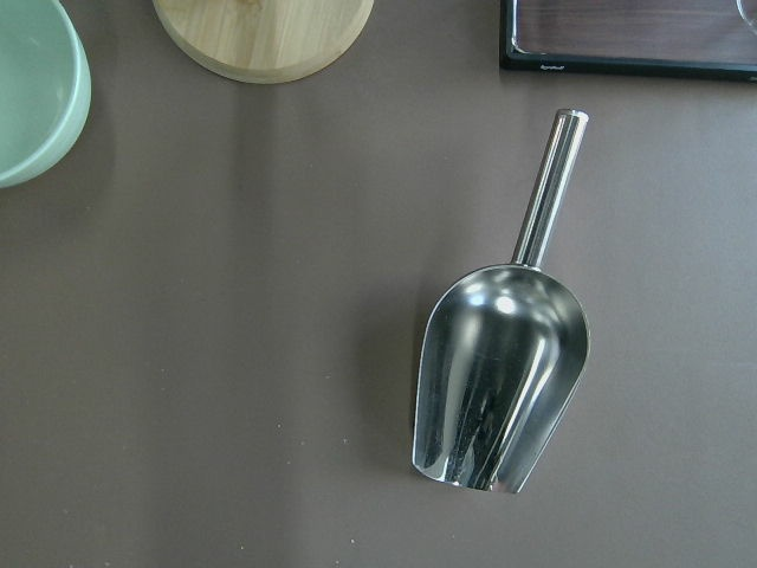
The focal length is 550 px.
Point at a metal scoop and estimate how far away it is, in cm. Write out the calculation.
Pixel: (505, 342)
Edges: (462, 279), (586, 323)
Span in the image = √((586 - 462)² + (323 - 279)²) = 132 px
True span ≈ 7.9 cm
Depth = focal length · true span / span in the image = 550 · 7.9 / 132 = 32.9 cm
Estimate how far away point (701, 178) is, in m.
0.377
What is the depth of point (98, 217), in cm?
35.6
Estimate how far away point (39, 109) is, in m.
0.352
